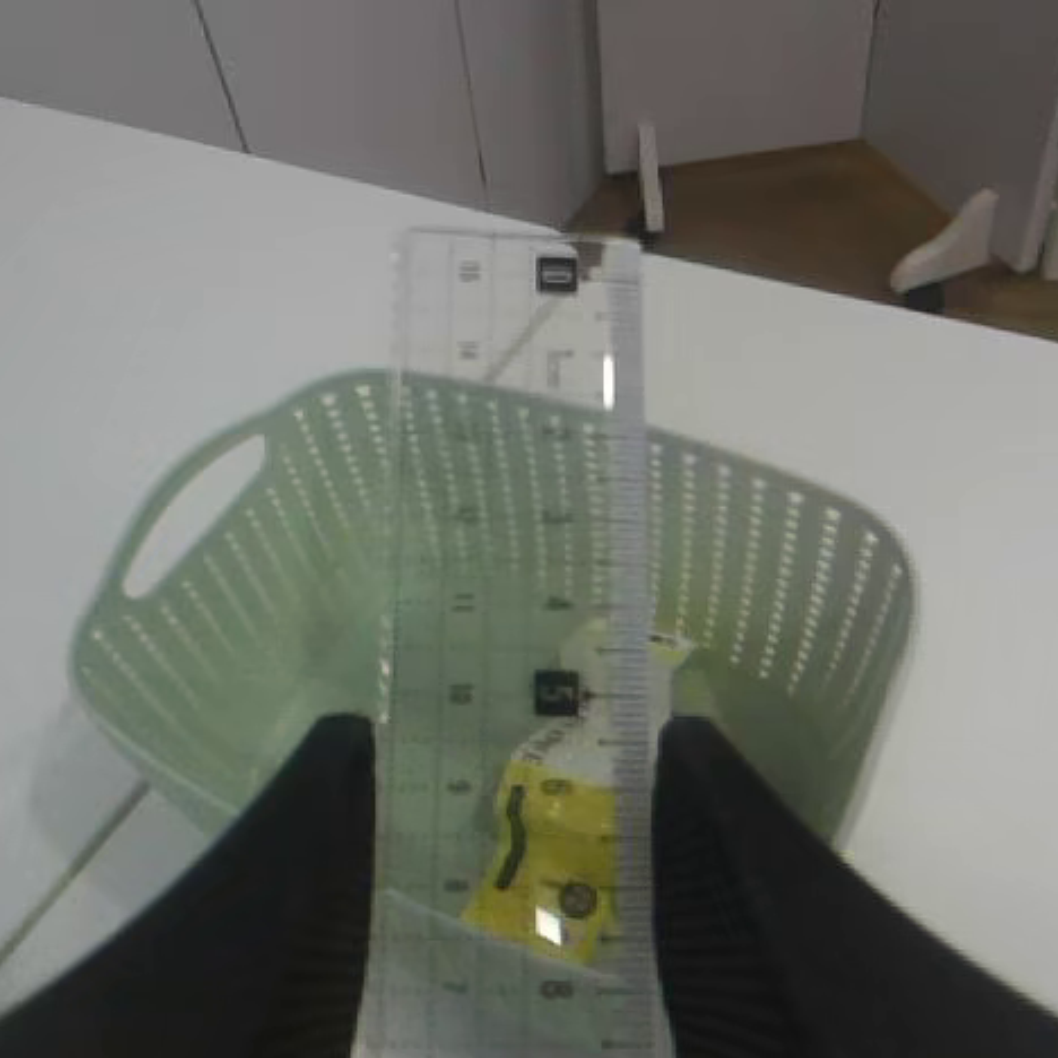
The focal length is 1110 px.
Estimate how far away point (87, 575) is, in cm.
46.0
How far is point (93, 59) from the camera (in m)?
0.987
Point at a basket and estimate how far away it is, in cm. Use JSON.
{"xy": [209, 672], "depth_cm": 36.5}
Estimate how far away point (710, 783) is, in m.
0.100
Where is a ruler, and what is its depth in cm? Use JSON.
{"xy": [521, 446], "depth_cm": 13.1}
